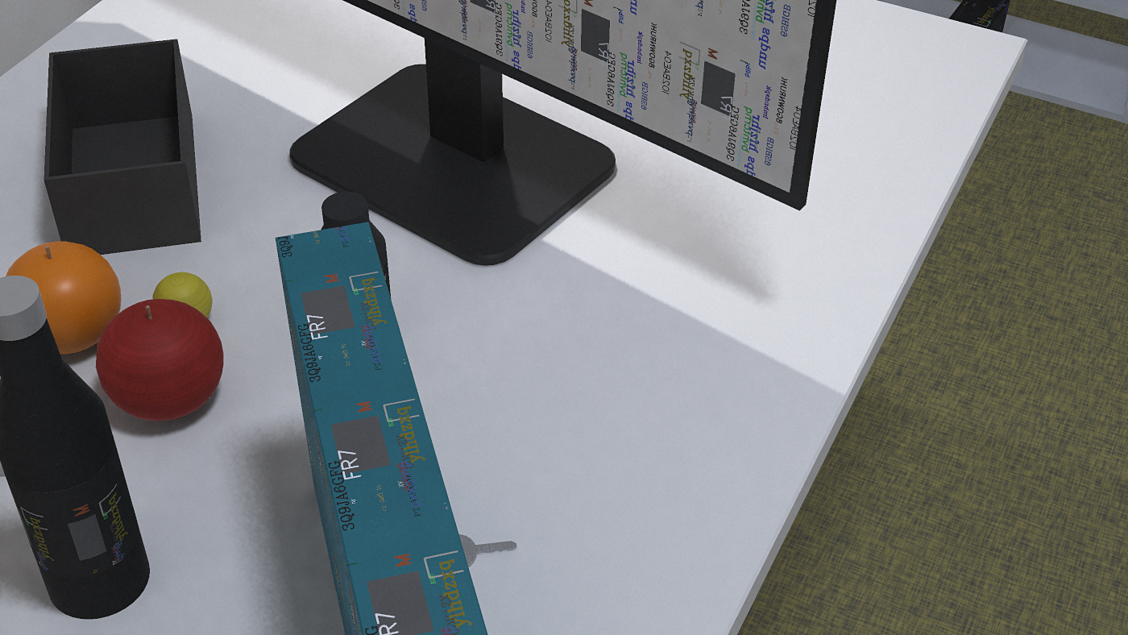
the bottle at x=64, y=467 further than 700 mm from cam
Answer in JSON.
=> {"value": true}
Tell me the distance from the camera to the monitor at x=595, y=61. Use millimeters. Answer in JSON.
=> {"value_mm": 1060}
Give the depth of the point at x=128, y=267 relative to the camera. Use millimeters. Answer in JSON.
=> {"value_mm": 1139}
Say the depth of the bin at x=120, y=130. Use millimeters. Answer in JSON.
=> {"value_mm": 1253}
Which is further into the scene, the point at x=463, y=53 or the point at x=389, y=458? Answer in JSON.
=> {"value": "point at x=463, y=53"}
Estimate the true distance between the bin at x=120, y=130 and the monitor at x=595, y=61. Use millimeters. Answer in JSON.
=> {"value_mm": 426}
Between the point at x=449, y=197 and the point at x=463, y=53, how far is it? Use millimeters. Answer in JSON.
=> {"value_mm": 112}
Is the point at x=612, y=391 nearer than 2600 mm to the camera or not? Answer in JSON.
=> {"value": true}
